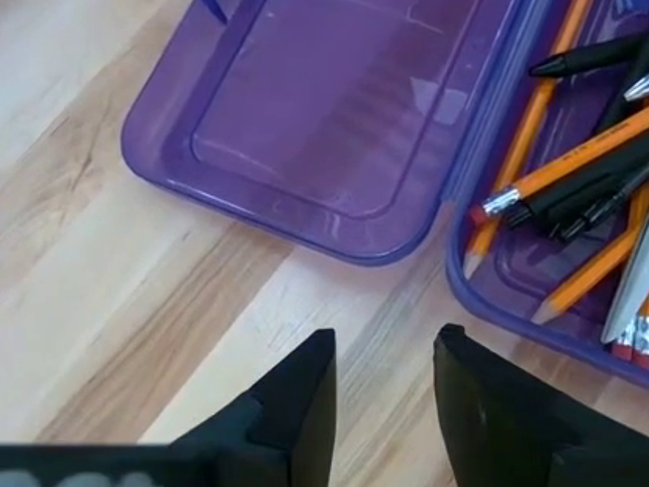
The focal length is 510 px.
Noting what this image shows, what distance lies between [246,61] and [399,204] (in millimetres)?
100

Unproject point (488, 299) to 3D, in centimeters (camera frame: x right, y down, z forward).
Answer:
(6.6, 2.3, 19.9)

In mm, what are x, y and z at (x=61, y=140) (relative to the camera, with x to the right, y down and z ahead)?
(-123, -48, 242)

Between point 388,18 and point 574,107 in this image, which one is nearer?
point 574,107

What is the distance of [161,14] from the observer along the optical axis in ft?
0.837

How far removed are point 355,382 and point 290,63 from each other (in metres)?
0.147

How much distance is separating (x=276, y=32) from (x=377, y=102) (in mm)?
61

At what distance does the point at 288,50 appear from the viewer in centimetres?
24.1

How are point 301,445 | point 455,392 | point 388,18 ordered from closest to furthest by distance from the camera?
1. point 301,445
2. point 455,392
3. point 388,18

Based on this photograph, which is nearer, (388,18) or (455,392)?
(455,392)

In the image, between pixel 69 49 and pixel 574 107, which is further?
pixel 69 49

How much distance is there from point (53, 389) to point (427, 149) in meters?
0.188

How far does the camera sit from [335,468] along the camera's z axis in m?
0.192

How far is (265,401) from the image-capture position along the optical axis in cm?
7.1

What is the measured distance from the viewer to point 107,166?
23.6 cm

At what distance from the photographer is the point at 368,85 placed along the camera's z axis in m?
0.231

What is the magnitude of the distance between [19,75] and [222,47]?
0.103 metres

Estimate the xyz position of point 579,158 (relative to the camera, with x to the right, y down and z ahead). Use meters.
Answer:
(0.095, -0.031, 0.185)

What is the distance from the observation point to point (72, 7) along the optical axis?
0.858 feet

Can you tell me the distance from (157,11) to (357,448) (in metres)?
0.224

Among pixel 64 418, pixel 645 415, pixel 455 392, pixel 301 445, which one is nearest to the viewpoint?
pixel 301 445

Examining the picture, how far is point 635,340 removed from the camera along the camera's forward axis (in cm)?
18.1

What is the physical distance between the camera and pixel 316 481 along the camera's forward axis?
0.246ft
